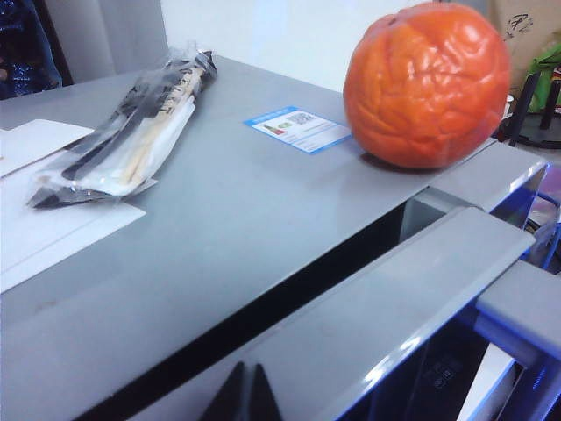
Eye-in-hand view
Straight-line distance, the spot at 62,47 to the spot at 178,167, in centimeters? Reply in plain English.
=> 34.6cm
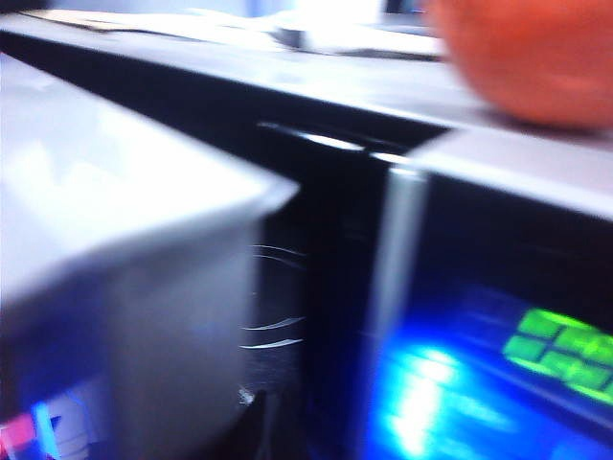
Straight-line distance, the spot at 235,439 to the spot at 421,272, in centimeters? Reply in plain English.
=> 4.9cm
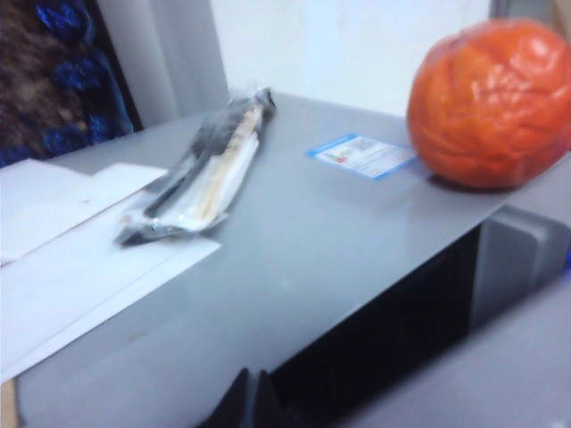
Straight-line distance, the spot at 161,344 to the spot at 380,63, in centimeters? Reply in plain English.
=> 63.3cm
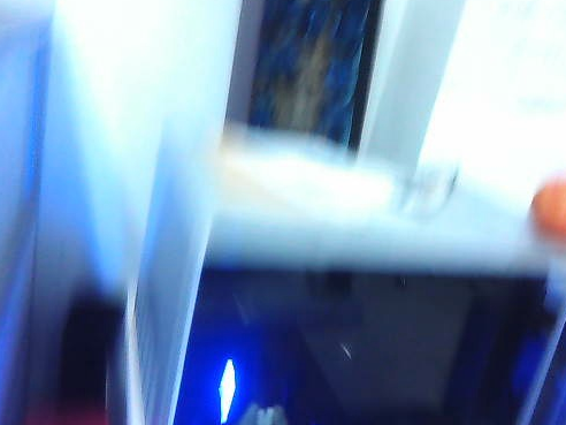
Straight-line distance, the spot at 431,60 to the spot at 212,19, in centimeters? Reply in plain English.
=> 38.5cm
